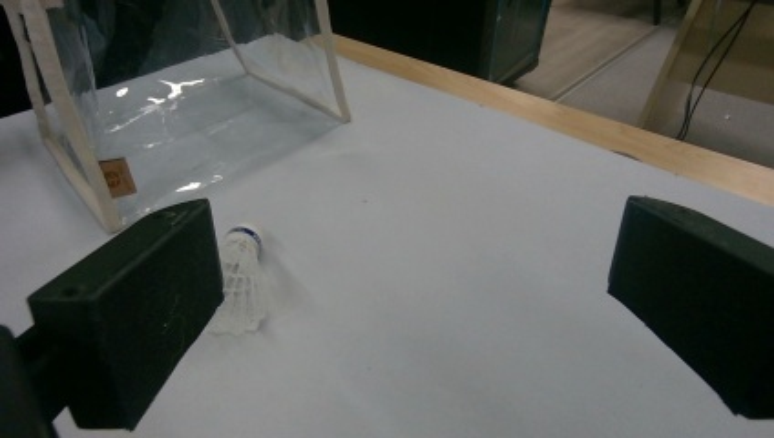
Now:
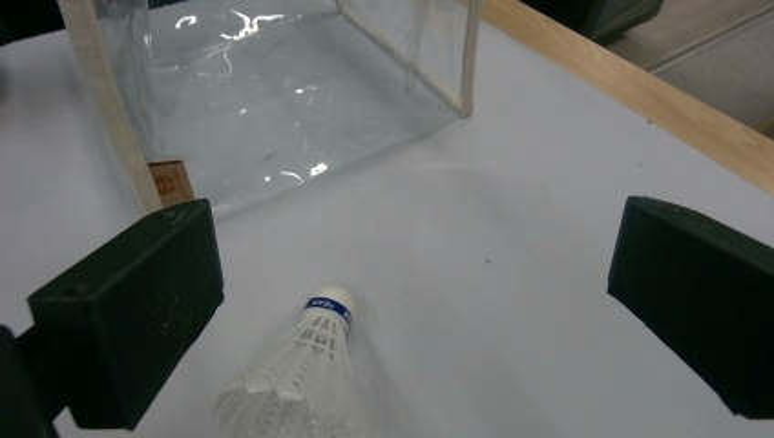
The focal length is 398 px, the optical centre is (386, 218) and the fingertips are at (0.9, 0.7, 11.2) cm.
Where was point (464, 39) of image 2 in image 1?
[329, 69]
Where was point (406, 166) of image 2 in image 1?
[302, 158]
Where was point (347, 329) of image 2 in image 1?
[258, 247]
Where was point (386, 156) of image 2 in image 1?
[286, 154]
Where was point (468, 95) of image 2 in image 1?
[344, 106]
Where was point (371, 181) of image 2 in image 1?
[276, 170]
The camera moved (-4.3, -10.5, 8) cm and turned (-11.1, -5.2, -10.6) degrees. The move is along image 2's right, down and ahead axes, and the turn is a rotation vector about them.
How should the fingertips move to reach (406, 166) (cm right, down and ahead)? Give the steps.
In image 1: (302, 158)
Lens distortion: small
Without the rotation = (302, 158) rotated by (11.1, 5.2, 10.6) degrees = (356, 66)
Parallax in y = 66 - 166 = -100 px
Pixels from centre = 66 - 218 = -152 px
Depth = (focal length * move down - pixels from centre * move ahead) / parallax = (398 * (-10.5) - (-152) * 8) / (-100) = (-4179 - (-1216)) / (-100) = -2963 / (-100) = 29.6 cm
Right of the camera = (x - centre x) * depth / focal length = (406 - 386) * 29.6 / 398 = 1.5 cm
Down from the camera = (y - centre y) * depth / focal length = (166 - 218) * 29.6 / 398 = -3.9 cm
Offset = (right, down, depth) - fingertips = (1.5, -3.9, 29.6) - (0.9, 0.7, 11.2) = (0.6, -4.6, 18.4) cm
Between the fingers? no
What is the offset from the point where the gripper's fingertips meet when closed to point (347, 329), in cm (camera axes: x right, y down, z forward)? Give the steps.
In image 1: (258, 247)
Lens distortion: small
Without the rotation = (258, 247) rotated by (11.1, 5.2, 10.6) degrees = (300, 150)
Parallax in y = 150 - 329 = -179 px
Pixels from centre = 150 - 218 = -68 px
Depth = (focal length * move down - pixels from centre * move ahead) / parallax = (398 * (-10.5) - (-68) * 8) / (-179) = (-4179 - (-544)) / (-179) = -3635 / (-179) = 20.3 cm
Right of the camera = (x - centre x) * depth / focal length = (347 - 386) * 20.3 / 398 = -2.0 cm
Down from the camera = (y - centre y) * depth / focal length = (329 - 218) * 20.3 / 398 = 5.7 cm
Offset = (right, down, depth) - fingertips = (-2.0, 5.7, 20.3) - (0.9, 0.7, 11.2) = (-2.9, 5.0, 9.1) cm
Between the fingers? no
